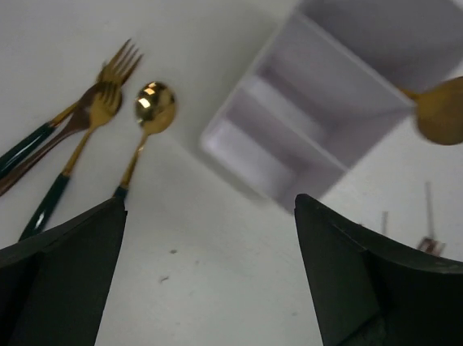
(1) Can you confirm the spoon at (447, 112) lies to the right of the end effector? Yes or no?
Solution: Yes
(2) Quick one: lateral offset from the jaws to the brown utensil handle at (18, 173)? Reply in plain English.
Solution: It's 182 millimeters left.
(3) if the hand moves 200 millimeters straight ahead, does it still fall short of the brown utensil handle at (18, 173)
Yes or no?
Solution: No
